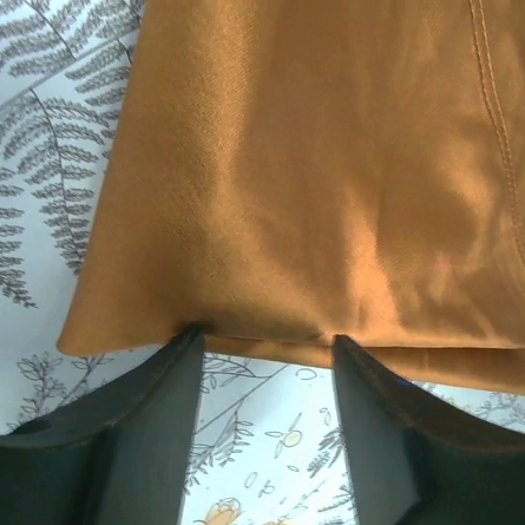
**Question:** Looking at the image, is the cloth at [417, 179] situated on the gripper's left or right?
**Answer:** right

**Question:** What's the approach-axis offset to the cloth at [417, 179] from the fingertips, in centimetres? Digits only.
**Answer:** 6.1

